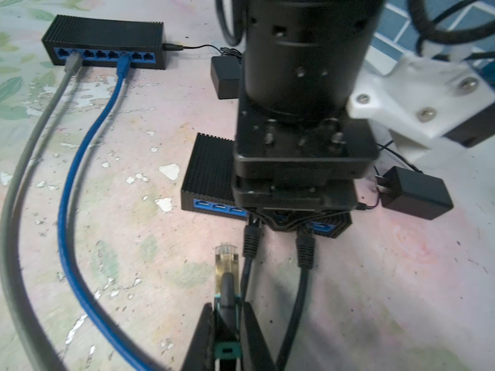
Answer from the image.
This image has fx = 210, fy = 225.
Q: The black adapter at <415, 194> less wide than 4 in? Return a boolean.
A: True
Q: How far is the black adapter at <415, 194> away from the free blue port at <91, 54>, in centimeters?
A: Approx. 39.7 cm
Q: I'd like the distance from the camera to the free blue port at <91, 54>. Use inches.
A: Approx. 10.6 in
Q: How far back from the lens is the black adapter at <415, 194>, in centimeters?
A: Approx. 19.6 cm
